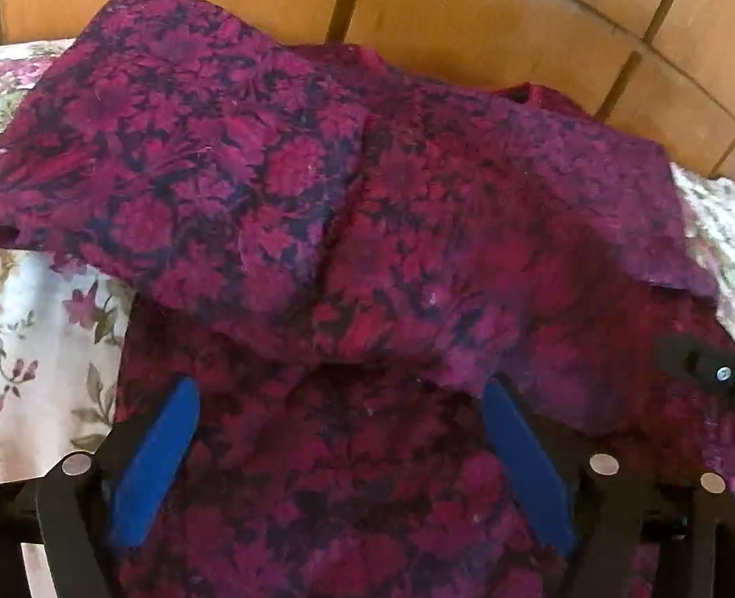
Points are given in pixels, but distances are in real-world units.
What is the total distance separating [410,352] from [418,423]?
25mm

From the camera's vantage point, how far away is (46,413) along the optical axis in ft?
0.37

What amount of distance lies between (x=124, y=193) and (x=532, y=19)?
0.46 m

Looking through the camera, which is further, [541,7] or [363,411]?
[541,7]

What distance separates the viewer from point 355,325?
0.450 feet

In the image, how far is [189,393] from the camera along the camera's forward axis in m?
0.10

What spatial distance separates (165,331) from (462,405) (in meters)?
0.11

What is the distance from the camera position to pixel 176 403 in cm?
9.3

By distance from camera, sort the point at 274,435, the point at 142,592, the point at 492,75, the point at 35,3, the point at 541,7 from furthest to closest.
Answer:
the point at 492,75 > the point at 541,7 > the point at 35,3 > the point at 274,435 > the point at 142,592

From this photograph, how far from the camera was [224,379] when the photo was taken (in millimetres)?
131

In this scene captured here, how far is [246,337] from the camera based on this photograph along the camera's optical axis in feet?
0.44

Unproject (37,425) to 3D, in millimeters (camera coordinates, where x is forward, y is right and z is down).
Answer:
(109, -114, 47)

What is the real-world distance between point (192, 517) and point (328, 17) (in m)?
0.42

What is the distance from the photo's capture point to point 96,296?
14.6 centimetres

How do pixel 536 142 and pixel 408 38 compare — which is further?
pixel 408 38

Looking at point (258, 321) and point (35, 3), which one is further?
point (35, 3)

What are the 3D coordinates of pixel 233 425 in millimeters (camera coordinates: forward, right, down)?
(123, -42, 40)

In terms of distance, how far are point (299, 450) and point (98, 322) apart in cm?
9.3

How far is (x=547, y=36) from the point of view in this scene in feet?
1.28

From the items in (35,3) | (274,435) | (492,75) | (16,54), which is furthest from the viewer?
(492,75)

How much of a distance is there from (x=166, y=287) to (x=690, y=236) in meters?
0.51

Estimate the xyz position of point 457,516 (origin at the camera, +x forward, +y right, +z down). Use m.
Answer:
(0.120, 0.029, 0.070)

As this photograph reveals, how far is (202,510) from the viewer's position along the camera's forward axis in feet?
0.34
